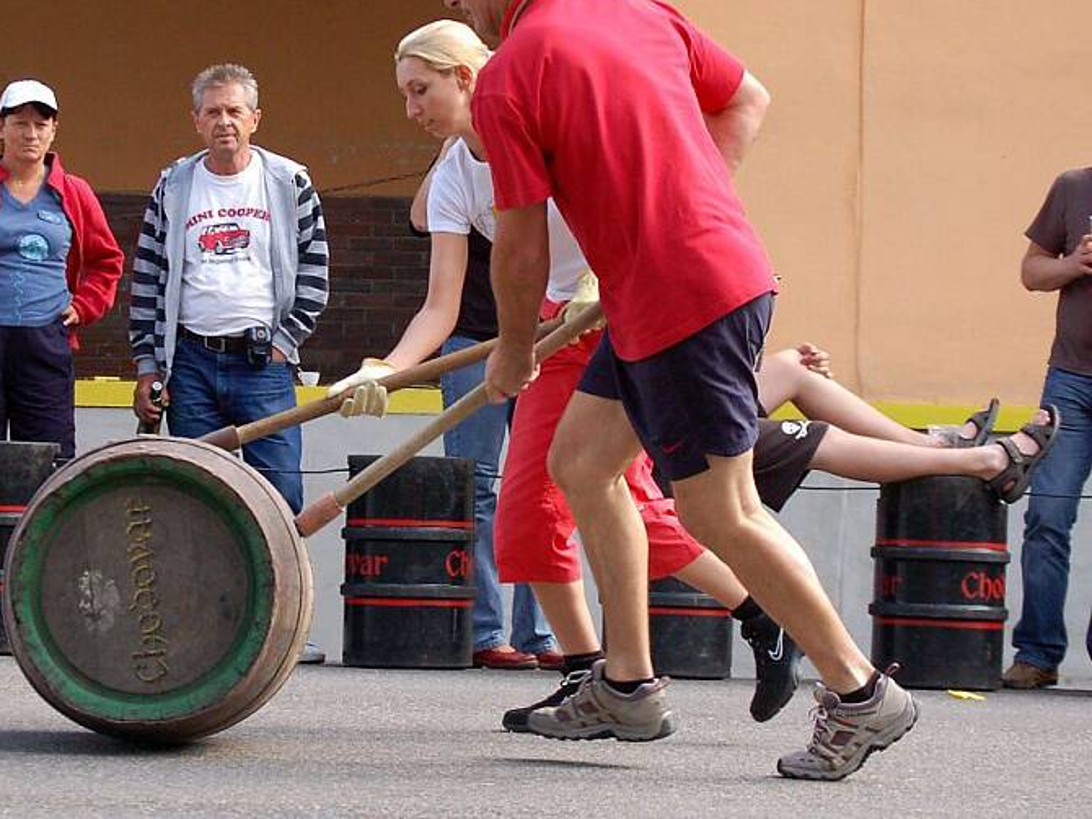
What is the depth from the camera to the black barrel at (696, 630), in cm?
1209.2
